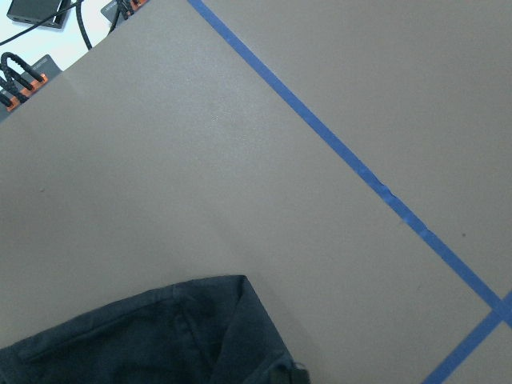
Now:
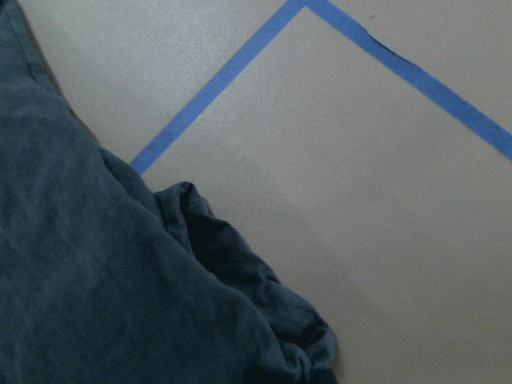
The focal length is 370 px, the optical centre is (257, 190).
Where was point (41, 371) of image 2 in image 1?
out of view
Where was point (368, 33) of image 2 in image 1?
out of view
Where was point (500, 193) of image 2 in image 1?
out of view
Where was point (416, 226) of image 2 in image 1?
out of view
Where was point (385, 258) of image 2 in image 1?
out of view
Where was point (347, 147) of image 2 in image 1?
out of view
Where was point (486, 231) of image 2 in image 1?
out of view
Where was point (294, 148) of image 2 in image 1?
out of view
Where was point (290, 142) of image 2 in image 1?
out of view
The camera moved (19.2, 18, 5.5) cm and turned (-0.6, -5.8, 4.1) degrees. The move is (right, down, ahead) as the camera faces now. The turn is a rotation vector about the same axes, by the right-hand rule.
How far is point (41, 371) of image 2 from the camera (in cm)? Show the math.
In image 1: out of view, so can't triangulate
Estimated depth ~ 16.4 cm
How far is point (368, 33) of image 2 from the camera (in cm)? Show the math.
In image 1: out of view, so can't triangulate
Estimated depth ~ 19.4 cm
